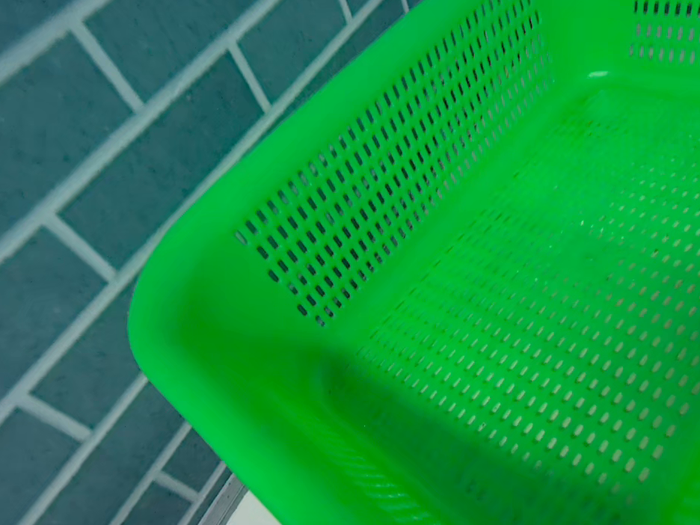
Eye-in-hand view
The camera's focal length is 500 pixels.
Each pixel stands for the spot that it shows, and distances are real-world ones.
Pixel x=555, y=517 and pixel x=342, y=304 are 16 cm apart.
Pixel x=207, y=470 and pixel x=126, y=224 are 14 cm apart.
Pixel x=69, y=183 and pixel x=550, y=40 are 29 cm apart.
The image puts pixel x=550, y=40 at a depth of 35 cm.
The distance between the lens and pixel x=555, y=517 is 19 cm.
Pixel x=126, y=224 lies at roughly 29 cm from the camera.
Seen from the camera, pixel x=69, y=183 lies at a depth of 27 cm.
